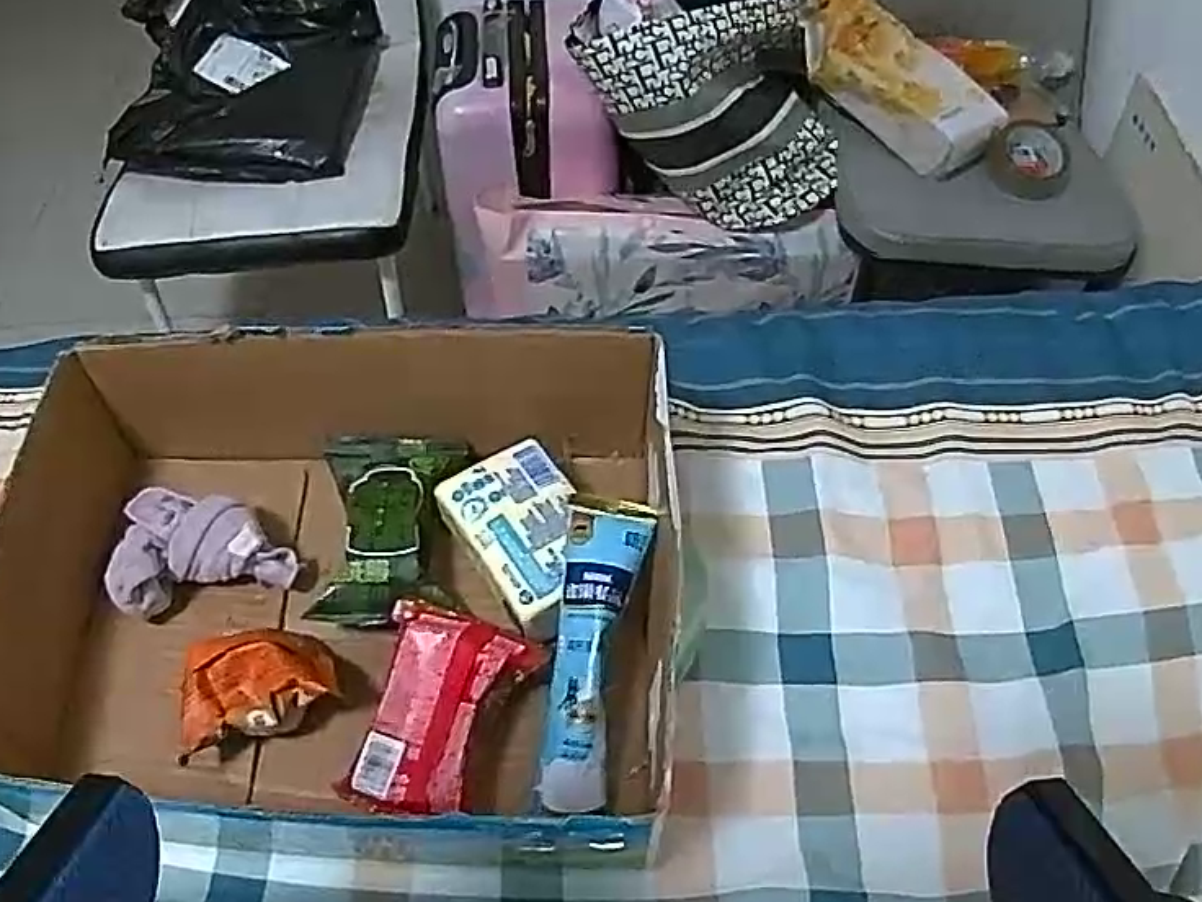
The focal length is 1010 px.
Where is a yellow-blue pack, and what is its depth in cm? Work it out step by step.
Pixel: (521, 533)
Edges: (478, 563), (573, 497)
Size in pixels = sqrt((573 - 478)**2 + (563 - 497)**2) = 116 px
Physical size ~ 5.9 cm
Distance = focal length * physical size / size in pixels = 1010 * 5.9 / 116 = 51.4 cm
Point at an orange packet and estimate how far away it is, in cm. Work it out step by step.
Pixel: (260, 683)
Edges: (238, 630), (269, 737)
Size in pixels = sqrt((269 - 238)**2 + (737 - 630)**2) = 111 px
Physical size ~ 5.5 cm
Distance = focal length * physical size / size in pixels = 1010 * 5.5 / 111 = 50.0 cm
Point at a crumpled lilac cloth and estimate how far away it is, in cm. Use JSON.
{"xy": [195, 544], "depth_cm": 51.2}
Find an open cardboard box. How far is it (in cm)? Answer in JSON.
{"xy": [7, 566], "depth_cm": 45.7}
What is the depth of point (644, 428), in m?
0.564
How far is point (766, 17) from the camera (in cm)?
115.3
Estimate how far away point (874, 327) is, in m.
0.641
